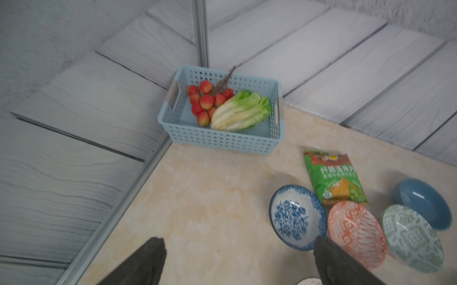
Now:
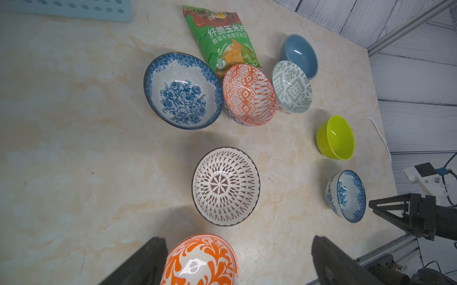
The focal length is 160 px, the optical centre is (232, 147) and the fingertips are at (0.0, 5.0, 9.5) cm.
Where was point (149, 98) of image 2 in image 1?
[270, 212]
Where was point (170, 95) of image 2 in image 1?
[281, 209]
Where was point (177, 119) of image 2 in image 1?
[282, 231]
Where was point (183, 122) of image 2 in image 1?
[286, 235]
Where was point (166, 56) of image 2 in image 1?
[288, 186]
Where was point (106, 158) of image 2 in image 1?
[228, 242]
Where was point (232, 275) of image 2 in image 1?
out of view
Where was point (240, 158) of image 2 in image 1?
out of view
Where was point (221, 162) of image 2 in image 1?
out of view
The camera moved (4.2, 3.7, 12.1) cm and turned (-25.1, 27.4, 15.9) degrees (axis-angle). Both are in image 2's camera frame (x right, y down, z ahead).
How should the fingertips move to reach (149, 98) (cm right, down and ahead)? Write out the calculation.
In image 1: (270, 212)
Lens distortion: small
Without the rotation = (270, 212) rotated by (25.1, -27.4, -15.9) degrees = (198, 137)
Disparity in x = 198 - 149 = 49 px
Pixels from centre = 198 - 232 = -34 px
Depth = (focal length * move right - pixels from centre * move ahead) / disparity = (160 * 4.2 - (-34) * 12.1) / 49 = (672 - (-411.4)) / 49 = 1083.4 / 49 = 22.1 cm
Right of the camera: about -11.4 cm
Down from the camera: about -6.4 cm
Offset = (right, down, depth) - fingertips = (-11.4, -6.4, 22.1) - (0.0, 5.0, 9.5) = (-11.4, -11.4, 12.6) cm
Between the fingers? no
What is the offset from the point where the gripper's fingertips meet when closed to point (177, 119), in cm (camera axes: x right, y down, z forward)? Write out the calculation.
In image 1: (282, 231)
Lens distortion: small
Without the rotation = (282, 231) rotated by (25.1, -27.4, -15.9) degrees = (211, 148)
Disparity in x = 211 - 177 = 34 px
Pixels from centre = 211 - 232 = -21 px
Depth = (focal length * move right - pixels from centre * move ahead) / disparity = (160 * 4.2 - (-21) * 12.1) / 34 = (672 - (-254.1)) / 34 = 926.1 / 34 = 27.2 cm
Right of the camera: about -9.3 cm
Down from the camera: about -4.5 cm
Offset = (right, down, depth) - fingertips = (-9.3, -4.5, 27.2) - (0.0, 5.0, 9.5) = (-9.3, -9.5, 17.7) cm
Between the fingers? no
